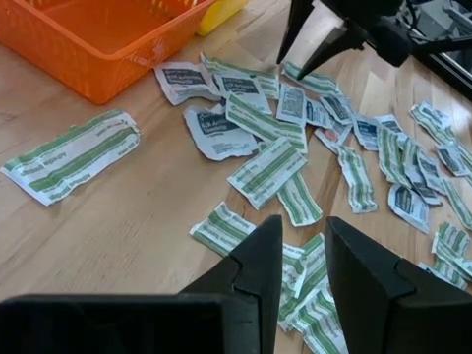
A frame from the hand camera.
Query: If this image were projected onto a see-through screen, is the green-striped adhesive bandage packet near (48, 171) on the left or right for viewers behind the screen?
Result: Right.
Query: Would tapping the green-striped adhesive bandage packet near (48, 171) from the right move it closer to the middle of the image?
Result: No.
